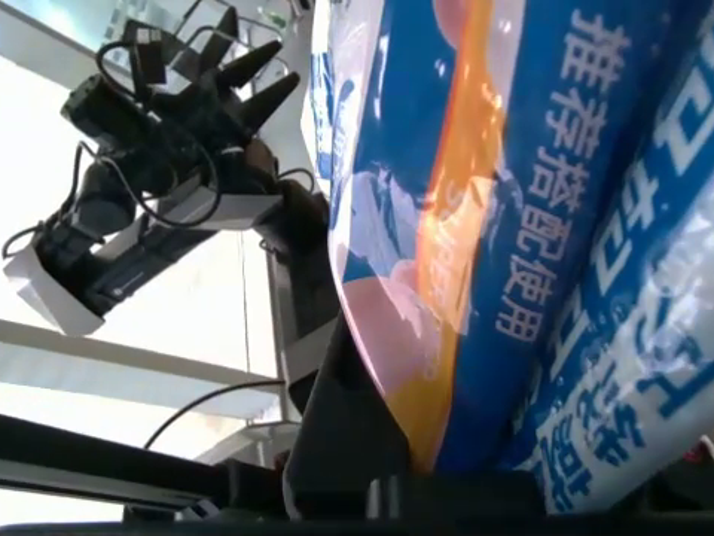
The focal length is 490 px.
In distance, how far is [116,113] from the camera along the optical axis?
0.485m

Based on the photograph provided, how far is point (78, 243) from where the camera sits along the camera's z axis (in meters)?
0.558

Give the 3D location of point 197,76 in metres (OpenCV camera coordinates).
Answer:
(-0.171, -0.206, 0.533)

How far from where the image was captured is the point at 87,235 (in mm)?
553

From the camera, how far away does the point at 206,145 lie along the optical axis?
1.709ft

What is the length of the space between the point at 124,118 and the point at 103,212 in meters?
0.105

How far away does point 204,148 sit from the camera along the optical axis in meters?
0.522

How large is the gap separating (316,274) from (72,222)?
0.891ft

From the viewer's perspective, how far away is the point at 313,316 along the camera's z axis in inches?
23.30

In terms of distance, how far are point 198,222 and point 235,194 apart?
5.1 centimetres

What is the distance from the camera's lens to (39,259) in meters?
0.558

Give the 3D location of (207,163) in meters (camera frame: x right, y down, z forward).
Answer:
(-0.157, -0.111, 0.526)

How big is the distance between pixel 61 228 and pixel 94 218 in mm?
49

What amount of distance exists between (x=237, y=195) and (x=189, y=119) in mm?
91

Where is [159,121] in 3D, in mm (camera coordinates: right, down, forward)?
(-198, -148, 504)

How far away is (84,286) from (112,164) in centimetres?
16.1

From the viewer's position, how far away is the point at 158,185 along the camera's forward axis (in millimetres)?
524

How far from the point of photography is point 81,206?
526 mm
